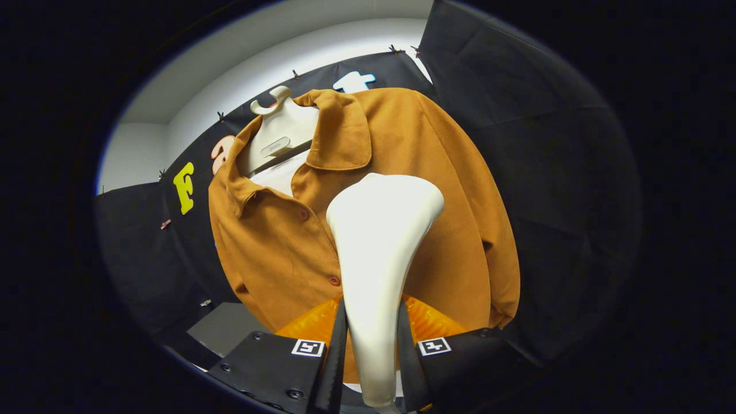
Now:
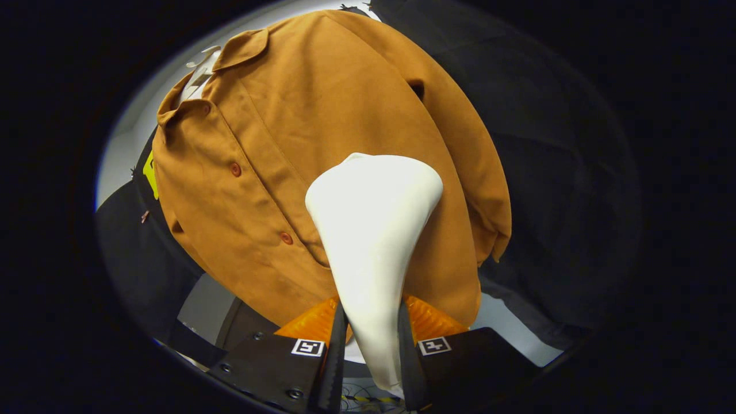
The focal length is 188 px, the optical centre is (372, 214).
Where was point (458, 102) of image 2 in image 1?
[507, 248]
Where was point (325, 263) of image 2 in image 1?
hidden
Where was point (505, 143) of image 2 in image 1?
[527, 227]
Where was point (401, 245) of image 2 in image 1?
moved
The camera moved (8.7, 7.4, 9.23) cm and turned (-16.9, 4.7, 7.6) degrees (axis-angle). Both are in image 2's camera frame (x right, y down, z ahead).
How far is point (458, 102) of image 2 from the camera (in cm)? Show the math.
Match in image 1: (507, 248)
Lens distortion: too large to triangulate
Depth by eye ≈ 11.6 cm
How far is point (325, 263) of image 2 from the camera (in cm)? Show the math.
Match in image 1: hidden, so can't triangulate
Depth by eye ≈ 17.7 cm
